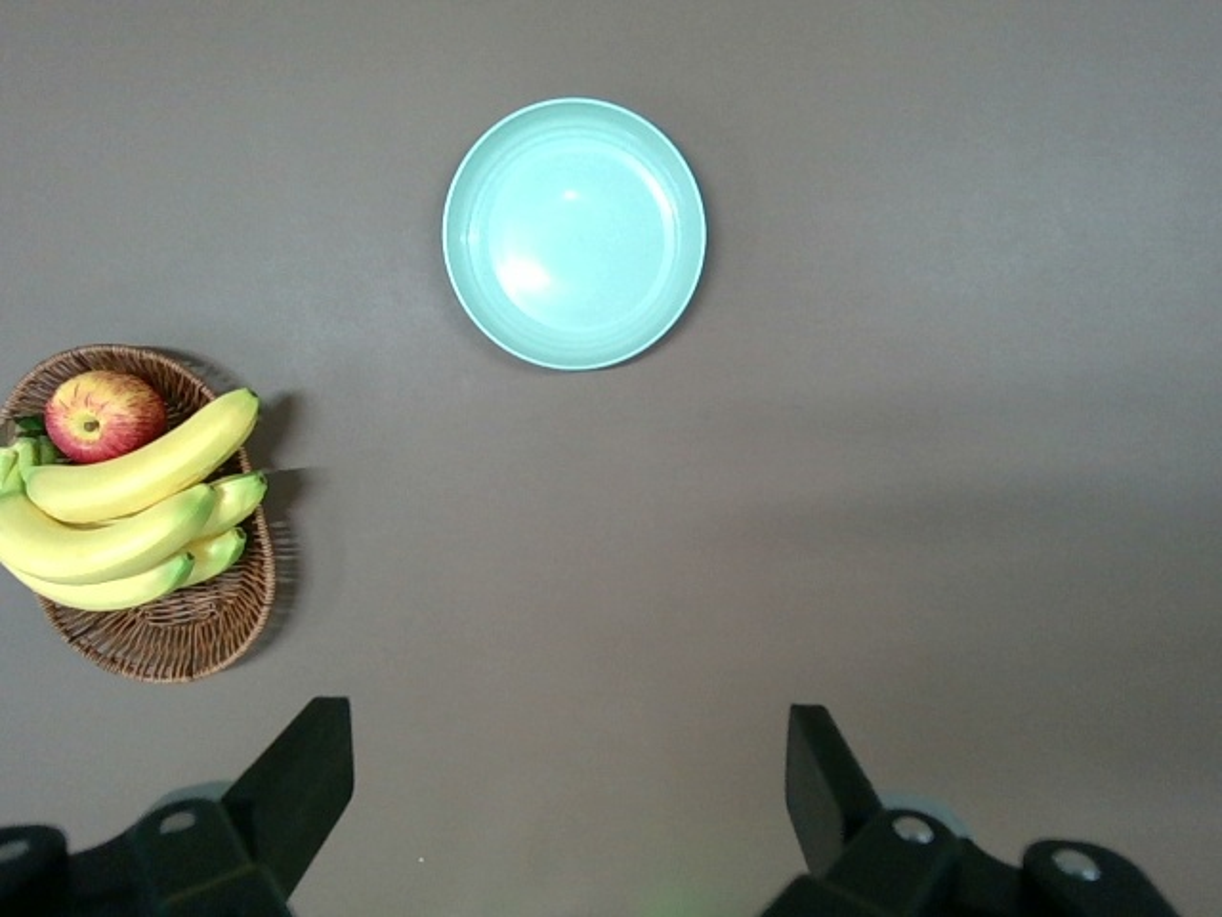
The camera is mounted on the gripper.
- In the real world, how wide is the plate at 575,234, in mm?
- Approx. 198 mm.
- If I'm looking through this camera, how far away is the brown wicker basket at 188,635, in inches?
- Approx. 24.5 in.
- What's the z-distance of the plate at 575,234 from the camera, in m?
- Approx. 0.573 m.
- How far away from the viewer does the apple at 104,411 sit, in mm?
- Approx. 535 mm.
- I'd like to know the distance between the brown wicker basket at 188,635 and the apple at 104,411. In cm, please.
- Approx. 20.3 cm.
